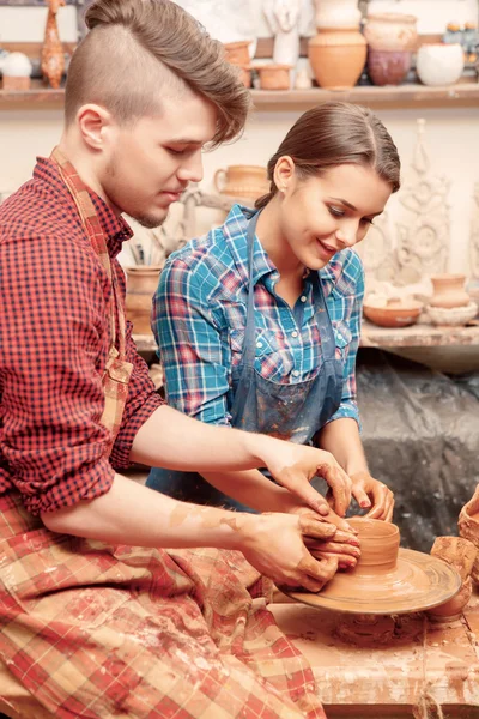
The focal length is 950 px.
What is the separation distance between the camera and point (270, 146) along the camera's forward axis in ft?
21.0

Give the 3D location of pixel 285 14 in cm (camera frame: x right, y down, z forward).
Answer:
(29, -218, 601)

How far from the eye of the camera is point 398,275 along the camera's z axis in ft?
20.4

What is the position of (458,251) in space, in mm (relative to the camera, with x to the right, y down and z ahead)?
(1511, -749, 6555)

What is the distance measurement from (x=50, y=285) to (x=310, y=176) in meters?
1.26

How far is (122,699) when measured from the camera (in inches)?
76.9

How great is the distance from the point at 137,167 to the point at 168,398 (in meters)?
1.05

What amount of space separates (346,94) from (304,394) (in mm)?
3360

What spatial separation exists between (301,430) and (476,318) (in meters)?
2.76

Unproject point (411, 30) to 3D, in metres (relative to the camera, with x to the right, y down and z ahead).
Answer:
(1.08, -2.07, 5.96)

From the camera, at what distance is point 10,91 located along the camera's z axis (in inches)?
233

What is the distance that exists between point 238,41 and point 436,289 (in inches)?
80.5

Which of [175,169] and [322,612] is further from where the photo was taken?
[322,612]

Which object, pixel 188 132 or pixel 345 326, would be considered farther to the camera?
pixel 345 326

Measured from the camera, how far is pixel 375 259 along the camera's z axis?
6094mm

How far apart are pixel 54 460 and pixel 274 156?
1.57 meters

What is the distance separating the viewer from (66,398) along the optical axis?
1926 mm

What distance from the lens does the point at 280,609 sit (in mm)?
2689

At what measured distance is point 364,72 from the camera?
20.5 ft

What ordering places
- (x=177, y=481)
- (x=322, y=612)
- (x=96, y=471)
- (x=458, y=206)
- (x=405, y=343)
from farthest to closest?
1. (x=458, y=206)
2. (x=405, y=343)
3. (x=177, y=481)
4. (x=322, y=612)
5. (x=96, y=471)

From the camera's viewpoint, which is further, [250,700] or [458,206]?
[458,206]

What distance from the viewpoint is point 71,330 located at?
1.91 metres

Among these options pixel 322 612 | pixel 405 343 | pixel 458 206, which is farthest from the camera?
pixel 458 206
